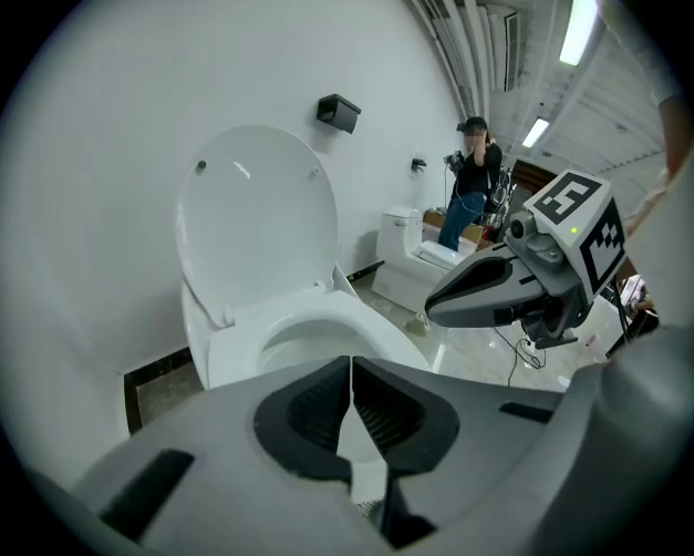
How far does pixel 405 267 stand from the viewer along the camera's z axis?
1069 millimetres

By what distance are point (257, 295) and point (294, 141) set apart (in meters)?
0.37

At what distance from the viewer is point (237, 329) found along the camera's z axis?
293 mm

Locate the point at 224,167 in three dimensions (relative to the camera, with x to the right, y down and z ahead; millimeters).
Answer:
(-235, -210, 242)

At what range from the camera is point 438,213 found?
6.818ft

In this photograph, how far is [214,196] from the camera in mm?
249

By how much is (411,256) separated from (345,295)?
0.72 meters

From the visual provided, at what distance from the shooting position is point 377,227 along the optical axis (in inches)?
53.41

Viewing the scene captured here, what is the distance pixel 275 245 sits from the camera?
1.206 ft

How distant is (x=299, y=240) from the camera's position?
40.5 centimetres

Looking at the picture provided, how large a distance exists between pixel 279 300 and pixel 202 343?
7.57 inches

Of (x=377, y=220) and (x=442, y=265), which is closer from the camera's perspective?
(x=442, y=265)

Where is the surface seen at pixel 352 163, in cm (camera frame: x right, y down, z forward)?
(3.2, -65.5, 84.3)

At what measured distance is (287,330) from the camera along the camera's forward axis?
0.36 meters

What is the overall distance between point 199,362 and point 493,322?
40.5cm

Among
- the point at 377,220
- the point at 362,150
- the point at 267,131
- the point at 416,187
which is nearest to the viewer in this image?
the point at 267,131

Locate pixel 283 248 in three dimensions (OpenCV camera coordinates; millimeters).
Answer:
(-151, -70, 384)

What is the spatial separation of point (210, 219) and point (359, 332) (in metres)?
0.39

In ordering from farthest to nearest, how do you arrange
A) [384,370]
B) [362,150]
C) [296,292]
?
[362,150]
[296,292]
[384,370]

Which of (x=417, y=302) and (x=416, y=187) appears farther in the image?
(x=416, y=187)

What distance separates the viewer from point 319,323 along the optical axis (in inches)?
15.32

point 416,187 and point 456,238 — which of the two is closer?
point 456,238

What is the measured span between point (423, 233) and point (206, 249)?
1.81 metres
